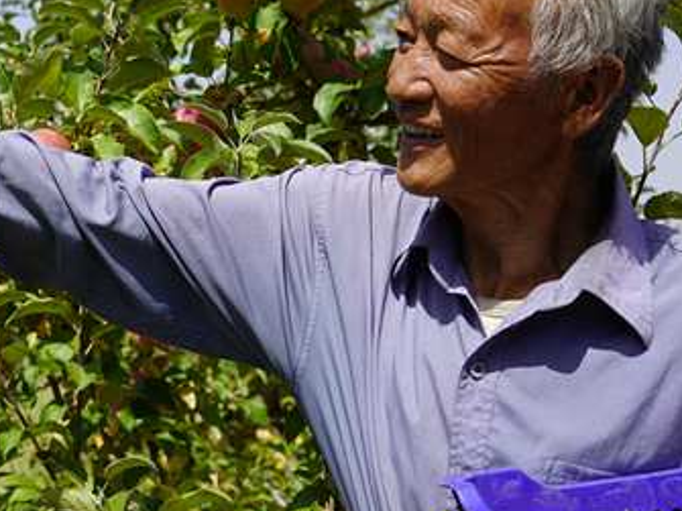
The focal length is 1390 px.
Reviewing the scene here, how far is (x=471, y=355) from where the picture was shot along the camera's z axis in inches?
55.0

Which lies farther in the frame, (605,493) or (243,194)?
(243,194)

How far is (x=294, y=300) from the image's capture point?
5.07 feet

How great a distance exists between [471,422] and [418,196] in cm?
27

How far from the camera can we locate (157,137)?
1830mm

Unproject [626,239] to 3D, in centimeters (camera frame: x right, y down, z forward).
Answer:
(29, -2, 147)

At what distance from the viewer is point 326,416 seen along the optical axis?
153 cm

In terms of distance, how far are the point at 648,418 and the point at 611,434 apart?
4cm

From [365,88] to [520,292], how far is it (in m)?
0.75

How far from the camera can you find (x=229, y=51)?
7.66ft

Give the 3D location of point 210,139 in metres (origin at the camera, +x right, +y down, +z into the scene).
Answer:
(-0.18, -0.16, 1.88)

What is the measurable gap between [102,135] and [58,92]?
0.52ft

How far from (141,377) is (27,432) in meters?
0.25

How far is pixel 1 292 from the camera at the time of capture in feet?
6.63

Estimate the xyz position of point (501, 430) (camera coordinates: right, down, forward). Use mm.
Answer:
(151, 167, 1367)

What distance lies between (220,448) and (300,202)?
1.59 meters

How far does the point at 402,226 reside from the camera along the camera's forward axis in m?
1.54

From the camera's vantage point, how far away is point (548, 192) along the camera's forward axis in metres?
1.54

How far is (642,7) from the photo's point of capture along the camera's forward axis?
1.53 meters

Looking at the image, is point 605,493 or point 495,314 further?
point 495,314
